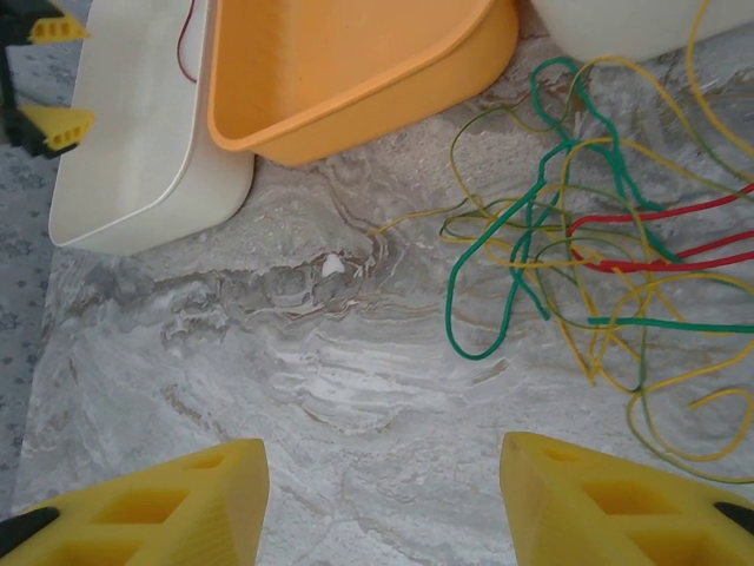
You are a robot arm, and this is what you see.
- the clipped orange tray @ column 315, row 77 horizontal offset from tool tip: Left 56 millimetres
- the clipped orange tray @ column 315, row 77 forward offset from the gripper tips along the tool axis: 376 millimetres
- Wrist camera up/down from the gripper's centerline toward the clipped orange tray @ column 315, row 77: Up
